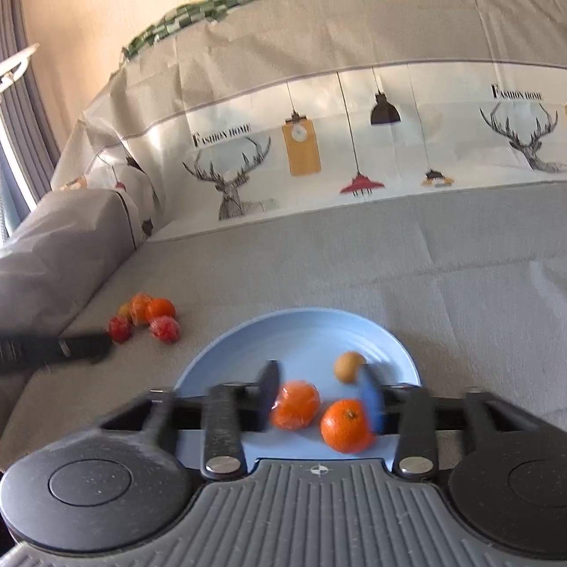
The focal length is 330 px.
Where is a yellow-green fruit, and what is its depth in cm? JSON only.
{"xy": [346, 366], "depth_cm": 25.1}
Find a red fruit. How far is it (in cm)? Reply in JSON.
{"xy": [164, 328], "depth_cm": 33.9}
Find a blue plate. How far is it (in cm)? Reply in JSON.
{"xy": [307, 338], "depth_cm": 30.1}
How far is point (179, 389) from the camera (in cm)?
25.4
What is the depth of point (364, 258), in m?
0.400
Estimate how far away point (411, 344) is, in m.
0.281
